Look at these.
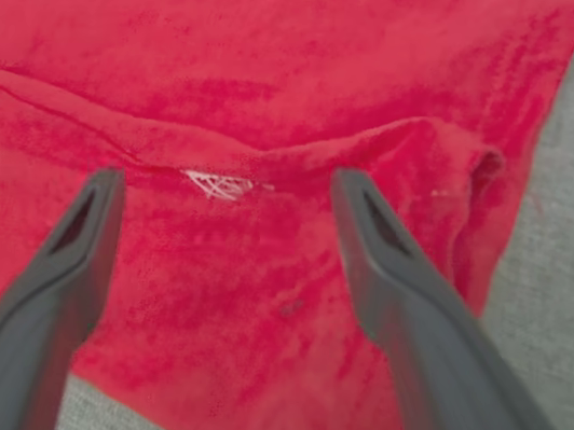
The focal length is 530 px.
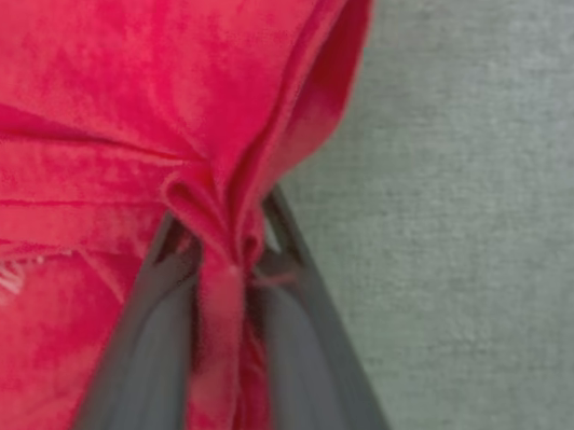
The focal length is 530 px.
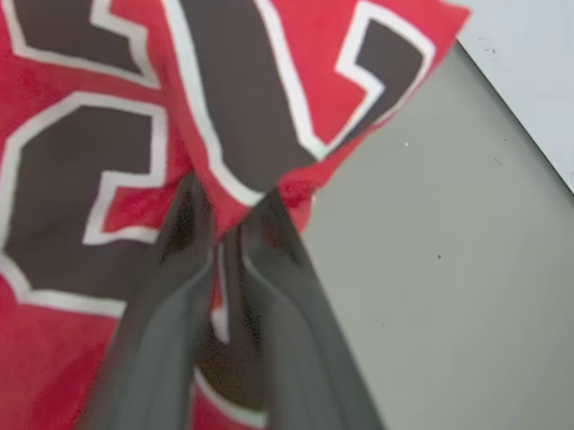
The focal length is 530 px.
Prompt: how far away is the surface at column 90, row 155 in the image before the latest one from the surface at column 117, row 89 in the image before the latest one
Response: 1.6cm

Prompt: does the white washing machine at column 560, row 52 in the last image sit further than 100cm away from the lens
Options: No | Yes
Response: No

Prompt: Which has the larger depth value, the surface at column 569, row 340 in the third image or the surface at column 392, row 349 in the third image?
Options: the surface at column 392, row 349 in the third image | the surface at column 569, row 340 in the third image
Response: the surface at column 569, row 340 in the third image

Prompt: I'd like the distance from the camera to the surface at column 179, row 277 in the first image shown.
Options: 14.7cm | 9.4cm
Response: 14.7cm

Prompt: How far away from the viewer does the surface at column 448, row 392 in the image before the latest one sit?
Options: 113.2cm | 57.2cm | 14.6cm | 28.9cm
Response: 14.6cm

